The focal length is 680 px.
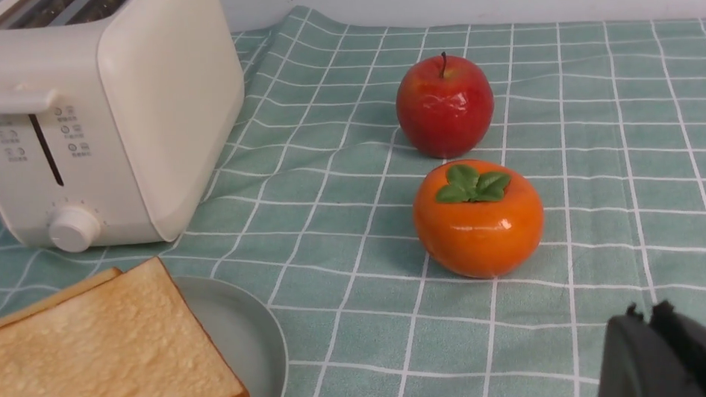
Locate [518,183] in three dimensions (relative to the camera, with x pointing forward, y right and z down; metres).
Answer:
(0.430, 0.106, -0.010)

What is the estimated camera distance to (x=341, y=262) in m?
0.475

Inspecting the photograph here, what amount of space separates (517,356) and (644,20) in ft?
1.612

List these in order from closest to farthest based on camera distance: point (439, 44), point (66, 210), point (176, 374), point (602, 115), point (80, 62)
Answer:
point (176, 374) → point (80, 62) → point (66, 210) → point (602, 115) → point (439, 44)

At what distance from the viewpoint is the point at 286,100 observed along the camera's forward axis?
693 mm

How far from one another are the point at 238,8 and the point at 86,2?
354 millimetres

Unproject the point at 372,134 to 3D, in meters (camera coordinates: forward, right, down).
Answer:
(0.613, 0.018, -0.058)

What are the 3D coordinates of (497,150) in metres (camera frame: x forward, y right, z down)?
(0.564, 0.121, -0.041)

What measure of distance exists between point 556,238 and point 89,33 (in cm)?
33.3

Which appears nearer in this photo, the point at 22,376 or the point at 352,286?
the point at 22,376

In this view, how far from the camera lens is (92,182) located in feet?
1.513

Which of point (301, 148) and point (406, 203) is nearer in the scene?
point (406, 203)

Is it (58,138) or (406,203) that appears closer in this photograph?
(58,138)

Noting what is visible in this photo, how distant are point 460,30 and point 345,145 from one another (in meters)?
0.259

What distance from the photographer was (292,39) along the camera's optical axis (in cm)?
77.1

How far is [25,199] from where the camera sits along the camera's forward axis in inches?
18.81

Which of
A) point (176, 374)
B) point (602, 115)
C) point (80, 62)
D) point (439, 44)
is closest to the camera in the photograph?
point (176, 374)

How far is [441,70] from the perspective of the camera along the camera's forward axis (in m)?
0.530

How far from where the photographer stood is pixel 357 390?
386 mm

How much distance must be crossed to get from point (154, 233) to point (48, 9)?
0.190 m

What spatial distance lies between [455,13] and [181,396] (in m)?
0.567

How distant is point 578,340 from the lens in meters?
0.386

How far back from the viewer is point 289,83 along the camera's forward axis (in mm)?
719
